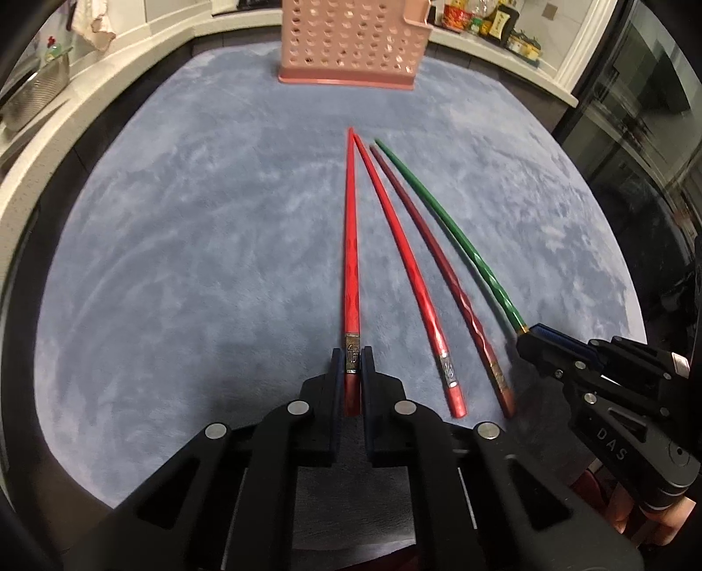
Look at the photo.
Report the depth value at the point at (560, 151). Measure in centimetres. 32.5
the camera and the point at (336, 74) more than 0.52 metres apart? No
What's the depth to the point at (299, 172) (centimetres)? 19.4
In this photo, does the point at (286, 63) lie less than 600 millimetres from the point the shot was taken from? Yes
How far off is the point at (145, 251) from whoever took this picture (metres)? 0.149
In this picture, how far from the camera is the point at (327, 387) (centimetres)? 9.0
